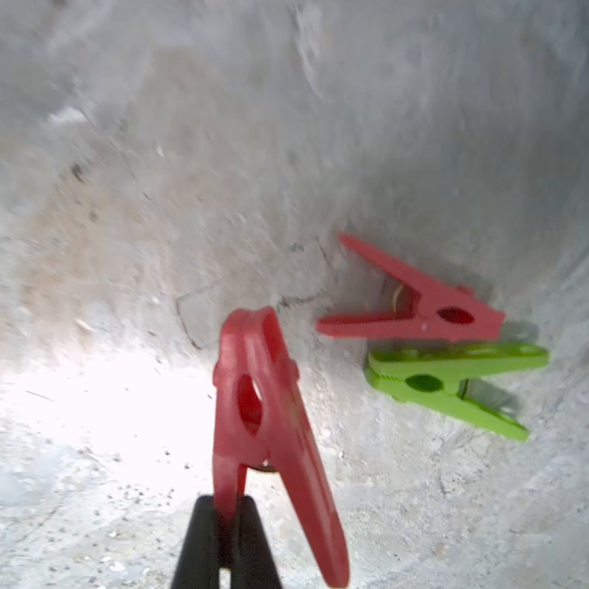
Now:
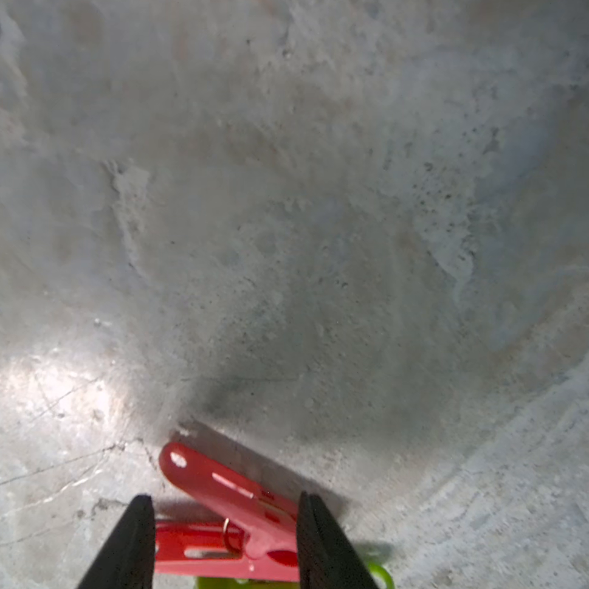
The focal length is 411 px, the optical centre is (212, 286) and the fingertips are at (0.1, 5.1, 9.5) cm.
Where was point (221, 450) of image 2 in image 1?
[383, 241]
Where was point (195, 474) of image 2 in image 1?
[365, 253]
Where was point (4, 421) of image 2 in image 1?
[209, 231]
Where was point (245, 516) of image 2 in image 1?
[413, 280]
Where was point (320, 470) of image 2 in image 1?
[468, 255]
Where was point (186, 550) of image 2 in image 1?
[362, 322]
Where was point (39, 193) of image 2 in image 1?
[240, 35]
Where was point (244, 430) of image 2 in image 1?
[401, 221]
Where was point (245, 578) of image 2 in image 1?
[418, 339]
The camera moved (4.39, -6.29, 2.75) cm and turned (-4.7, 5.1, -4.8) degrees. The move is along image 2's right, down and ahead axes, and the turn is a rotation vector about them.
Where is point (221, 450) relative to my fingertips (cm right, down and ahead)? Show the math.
Same point in image 1: (383, 241)
Lens distortion: small
Without the rotation = (383, 241) rotated by (4.7, -5.1, 4.8) degrees = (348, 221)
Shift in y = 221 - 450 = -229 px
Pixels from centre = 221 - 286 = -65 px
Depth = (focal length * move down - pixels from centre * move ahead) / shift = (411 * (-6.29) - (-65) * 2.75) / (-229) = (-2585.19 - (-178.75)) / (-229) = -2406.44 / (-229) = 10.5 cm
Right of the camera ~ 0.2 cm
Down from the camera ~ 3.9 cm
From the fingertips = (right, down, depth) - fingertips = (0.2, 3.9, 10.5) - (0.1, 5.1, 9.5) = (0.1, -1.2, 1.0) cm
Would the fingertips close on that exact spot? maybe
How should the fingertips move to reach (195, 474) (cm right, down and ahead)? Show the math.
Same point in image 1: (365, 253)
Lens distortion: small
Without the rotation = (365, 253) rotated by (4.7, -5.1, 4.8) degrees = (329, 231)
Shift in y = 231 - 474 = -243 px
Pixels from centre = 231 - 286 = -55 px
Depth = (focal length * move down - pixels from centre * move ahead) / shift = (411 * (-6.29) - (-55) * 2.75) / (-243) = (-2585.19 - (-151.25)) / (-243) = -2433.94 / (-243) = 10.0 cm
Right of the camera ~ -0.4 cm
Down from the camera ~ 4.3 cm
From the fingertips = (right, down, depth) - fingertips = (-0.4, 4.3, 10.0) - (0.1, 5.1, 9.5) = (-0.5, -0.8, 0.5) cm
Would the fingertips close on that exact spot? maybe
